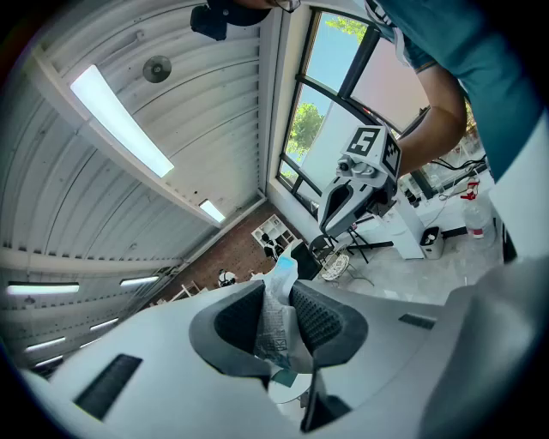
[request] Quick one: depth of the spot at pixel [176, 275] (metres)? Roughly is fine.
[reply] 4.19m
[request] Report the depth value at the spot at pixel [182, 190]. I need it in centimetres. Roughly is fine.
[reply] 223cm
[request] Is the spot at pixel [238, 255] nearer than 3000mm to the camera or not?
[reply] no
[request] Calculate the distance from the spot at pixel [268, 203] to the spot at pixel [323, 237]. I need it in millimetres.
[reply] 2944mm
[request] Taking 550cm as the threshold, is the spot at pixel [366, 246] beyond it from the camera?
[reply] no
